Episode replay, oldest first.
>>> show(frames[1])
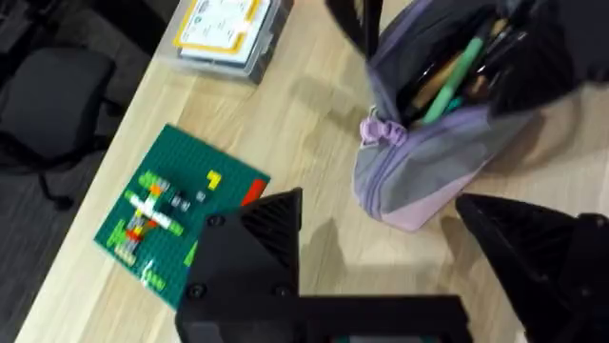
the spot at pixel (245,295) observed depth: 116 mm.
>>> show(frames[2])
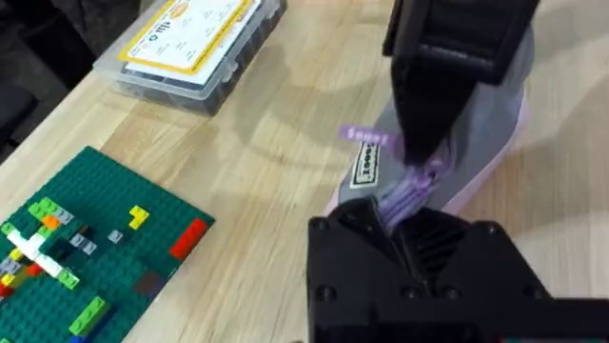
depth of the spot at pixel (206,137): 330 mm.
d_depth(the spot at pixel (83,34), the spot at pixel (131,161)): 1668 mm.
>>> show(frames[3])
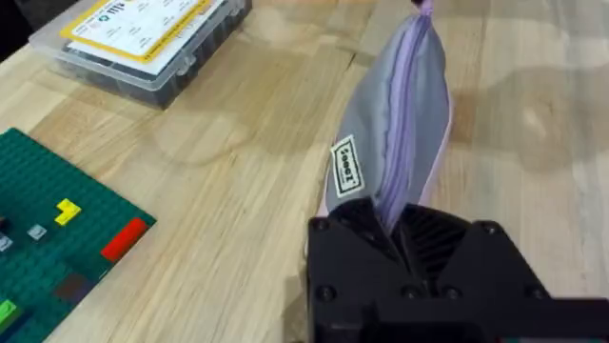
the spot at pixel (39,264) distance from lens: 236 mm.
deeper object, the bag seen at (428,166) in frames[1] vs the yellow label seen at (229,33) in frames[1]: The yellow label.
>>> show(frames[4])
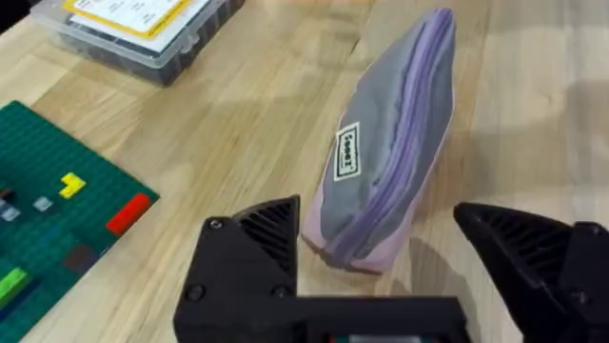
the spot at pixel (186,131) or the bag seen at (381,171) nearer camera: The bag seen at (381,171).
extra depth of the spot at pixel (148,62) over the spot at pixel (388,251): 76 mm.
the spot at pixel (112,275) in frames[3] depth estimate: 240 mm.
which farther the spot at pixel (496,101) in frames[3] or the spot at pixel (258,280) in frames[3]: The spot at pixel (496,101) in frames[3].
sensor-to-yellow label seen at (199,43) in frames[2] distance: 348 mm.
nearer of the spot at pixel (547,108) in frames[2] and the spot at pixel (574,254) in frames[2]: The spot at pixel (574,254) in frames[2].
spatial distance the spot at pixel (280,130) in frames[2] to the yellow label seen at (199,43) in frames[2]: 124 mm.
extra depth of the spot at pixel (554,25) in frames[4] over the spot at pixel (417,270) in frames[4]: 170 mm.
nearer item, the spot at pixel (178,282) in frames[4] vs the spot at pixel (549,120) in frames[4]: The spot at pixel (178,282) in frames[4].
